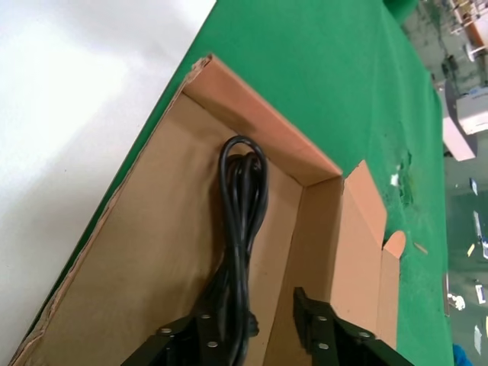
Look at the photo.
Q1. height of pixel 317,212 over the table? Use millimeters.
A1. Its height is 20 mm.

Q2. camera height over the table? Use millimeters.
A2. It's 211 mm up.

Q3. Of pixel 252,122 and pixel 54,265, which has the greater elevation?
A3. It's pixel 252,122.

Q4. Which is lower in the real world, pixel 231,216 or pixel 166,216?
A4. It's pixel 166,216.

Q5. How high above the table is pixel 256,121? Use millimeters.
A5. It's 27 mm up.

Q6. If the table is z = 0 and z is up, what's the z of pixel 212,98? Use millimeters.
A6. It's 16 mm up.

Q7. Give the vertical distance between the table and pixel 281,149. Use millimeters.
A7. It's 18 mm up.

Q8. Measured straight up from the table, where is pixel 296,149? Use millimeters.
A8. It's 31 mm up.

